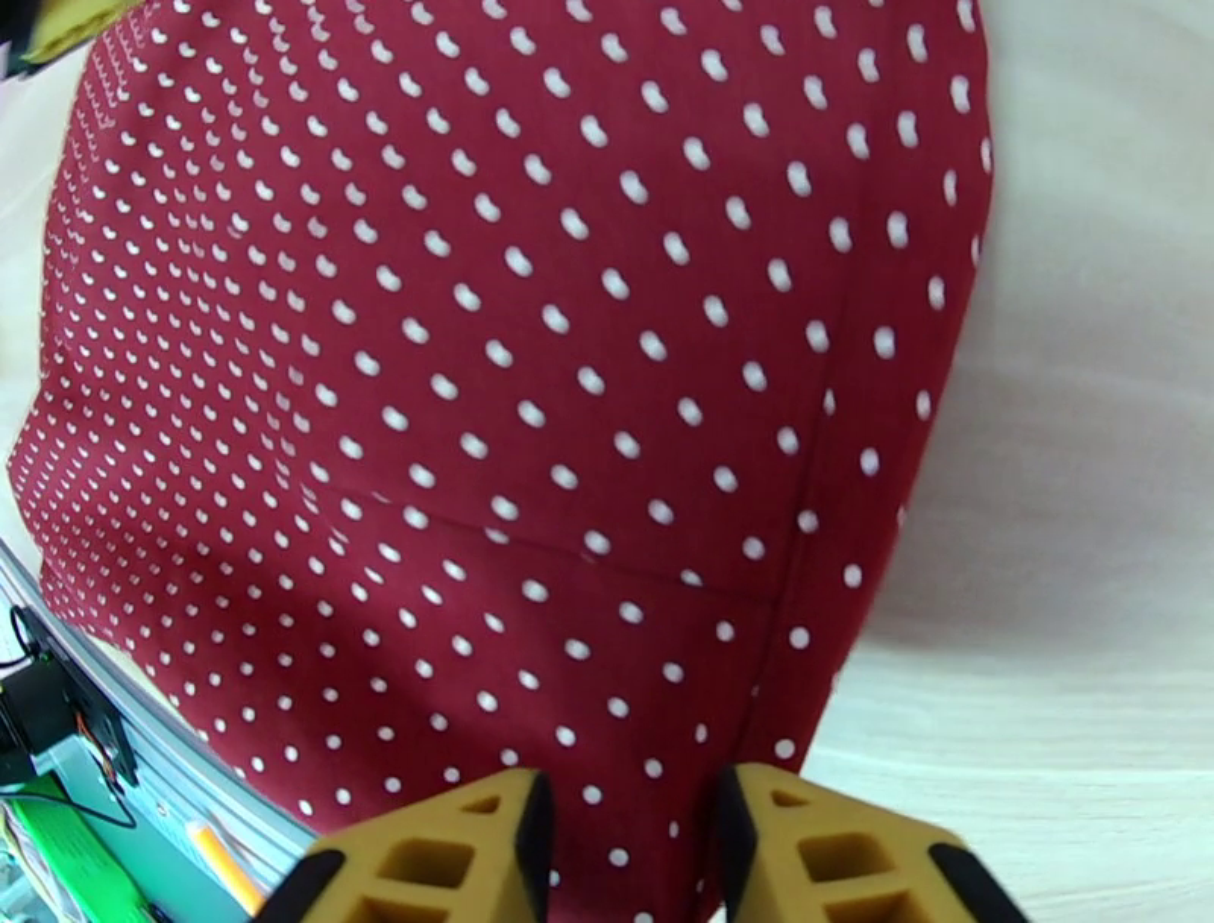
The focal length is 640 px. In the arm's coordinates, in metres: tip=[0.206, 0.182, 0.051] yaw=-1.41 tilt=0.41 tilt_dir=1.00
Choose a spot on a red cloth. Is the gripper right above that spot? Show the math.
Red cloth: at (500, 351)
Going straight down, the gripper lands at: (689, 692)
Error right in the picture: about -0.040 m
Error up in the picture: about 0.066 m
Picture right, in the arm's axes = (cos(yaw), sin(yaw)) = (cos(-1.41), sin(-1.41)) = (0.160, -0.987)
Picture up, in the arm's axes = (-sin(yaw), cos(yaw)) = (0.987, 0.160)
Move = error right * picture right + error up * picture up = -0.040 * (0.160, -0.987) + 0.066 * (0.987, 0.160) = (0.059, 0.050) m
New position = tip + move = (0.206, 0.182) + (0.059, 0.050) = (0.265, 0.232) m
Length of the move = sqrt(0.059^2 + 0.050^2) = 0.077 m
Lined up (within 0.02 m)? 0.077 >= 0.02, so no
